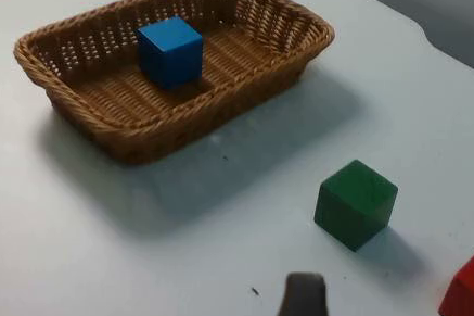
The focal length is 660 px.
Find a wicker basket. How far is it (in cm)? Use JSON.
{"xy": [263, 37], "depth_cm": 79.0}
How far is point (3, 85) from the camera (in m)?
0.700
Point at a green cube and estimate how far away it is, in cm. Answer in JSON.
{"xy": [356, 199], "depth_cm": 55.7}
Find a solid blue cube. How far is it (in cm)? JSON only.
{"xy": [170, 47], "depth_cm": 67.0}
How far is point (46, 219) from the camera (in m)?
0.573
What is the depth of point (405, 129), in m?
0.709
